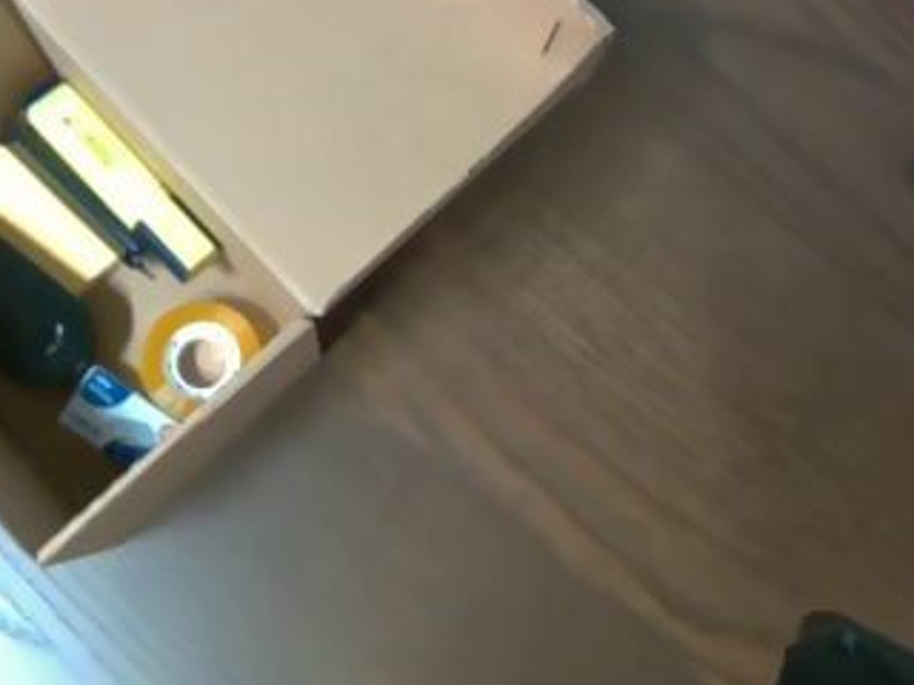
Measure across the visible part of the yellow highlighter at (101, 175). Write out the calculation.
Actual span: about 11.3 cm
Edges: (29, 98), (193, 273)
Span in pixels = sqrt((193 - 29)^2 + (273 - 98)^2) = 240 px
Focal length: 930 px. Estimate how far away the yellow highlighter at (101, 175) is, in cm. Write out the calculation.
Distance = focal length * actual span / span in pixels = 930 * 11.3 / 240 = 43.8 cm
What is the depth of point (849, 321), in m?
0.435
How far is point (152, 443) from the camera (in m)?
0.416
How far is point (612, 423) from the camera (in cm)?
43.1
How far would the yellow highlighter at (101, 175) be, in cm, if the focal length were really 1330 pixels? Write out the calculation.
Distance = focal length * actual span / span in pixels = 1330 * 11.3 / 240 = 62.6 cm
